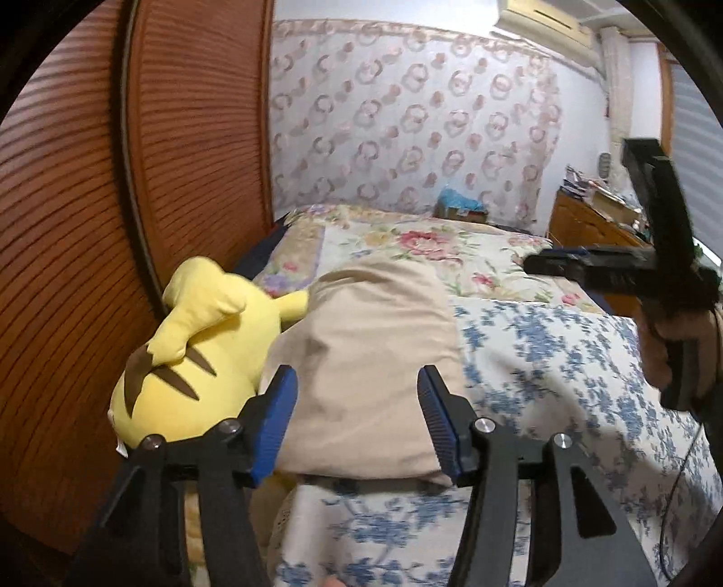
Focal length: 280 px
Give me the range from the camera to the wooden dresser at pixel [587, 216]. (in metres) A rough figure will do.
1.41 m

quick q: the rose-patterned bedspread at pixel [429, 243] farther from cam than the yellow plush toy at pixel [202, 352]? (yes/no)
yes

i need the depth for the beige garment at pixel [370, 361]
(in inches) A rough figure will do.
8 in

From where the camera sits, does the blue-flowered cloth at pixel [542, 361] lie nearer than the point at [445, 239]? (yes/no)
yes

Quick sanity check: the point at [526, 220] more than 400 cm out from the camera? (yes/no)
no

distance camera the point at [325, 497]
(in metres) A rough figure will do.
0.15 m

